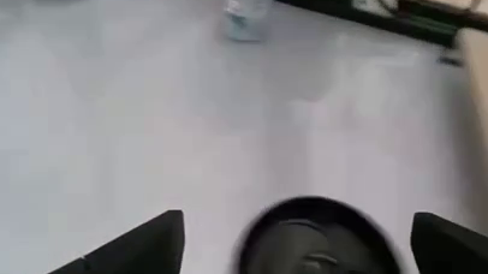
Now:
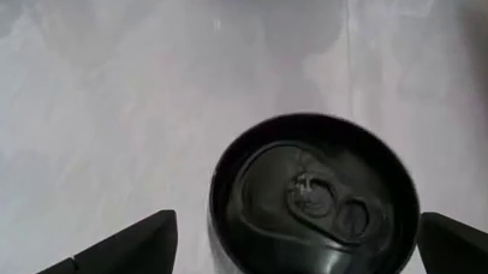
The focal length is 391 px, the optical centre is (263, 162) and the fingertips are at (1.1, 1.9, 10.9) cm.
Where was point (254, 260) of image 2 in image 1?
out of view
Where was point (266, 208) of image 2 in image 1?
out of view
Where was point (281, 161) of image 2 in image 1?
[295, 238]
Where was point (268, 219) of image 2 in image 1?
out of view
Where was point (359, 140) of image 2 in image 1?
[359, 224]
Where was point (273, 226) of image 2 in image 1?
out of view
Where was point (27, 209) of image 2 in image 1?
[14, 221]
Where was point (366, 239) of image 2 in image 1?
out of view
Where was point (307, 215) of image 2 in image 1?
out of view
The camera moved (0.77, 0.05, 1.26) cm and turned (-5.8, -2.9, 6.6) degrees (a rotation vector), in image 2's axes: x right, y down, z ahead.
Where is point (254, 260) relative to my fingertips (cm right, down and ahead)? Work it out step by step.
In image 1: out of view, so can't triangulate
Estimated depth ≈ 10.6 cm
Right of the camera = (x - centre x) · depth / focal length = (254 - 263) · 10.6 / 391 = -0.2 cm
Down from the camera = (y - centre y) · depth / focal length = (260 - 162) · 10.6 / 391 = 2.7 cm
From the fingertips = (right, down, depth) - fingertips = (-0.2, 2.7, 10.6) - (1.1, 1.9, 10.9) = (-1.3, 0.8, -0.3) cm
Would the fingertips close on that exact spot? yes
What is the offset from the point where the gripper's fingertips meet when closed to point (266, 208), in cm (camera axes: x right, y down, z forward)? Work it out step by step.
In image 1: out of view, so can't triangulate
Estimated depth ≈ 11.0 cm
Right of the camera = (x - centre x) · depth / focal length = (266 - 263) · 11.0 / 391 = 0.1 cm
Down from the camera = (y - centre y) · depth / focal length = (208 - 162) · 11.0 / 391 = 1.3 cm
From the fingertips = (right, down, depth) - fingertips = (0.1, 1.3, 11.0) - (1.1, 1.9, 10.9) = (-1.0, -0.6, 0.1) cm
Would the fingertips close on that exact spot? yes
